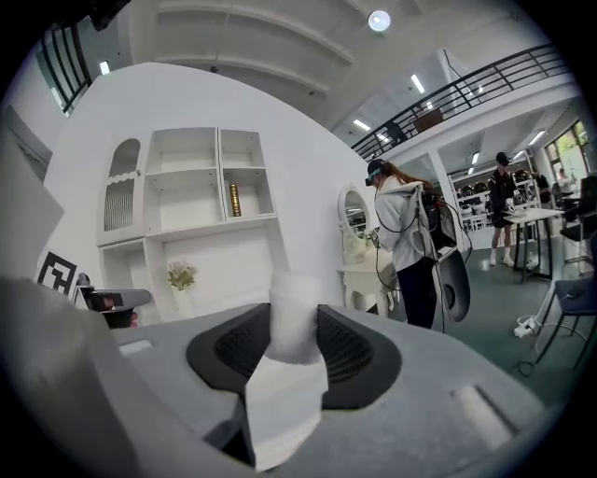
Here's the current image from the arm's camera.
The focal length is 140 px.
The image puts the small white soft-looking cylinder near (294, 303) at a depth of 10 cm.
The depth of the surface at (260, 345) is 9 cm.
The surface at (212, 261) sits 80 cm from the camera.
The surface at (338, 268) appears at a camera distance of 128 cm.
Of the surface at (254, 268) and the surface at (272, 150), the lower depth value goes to the surface at (254, 268).
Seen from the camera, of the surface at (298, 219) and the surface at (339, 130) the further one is the surface at (339, 130).
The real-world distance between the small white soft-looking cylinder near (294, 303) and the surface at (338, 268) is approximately 127 cm.
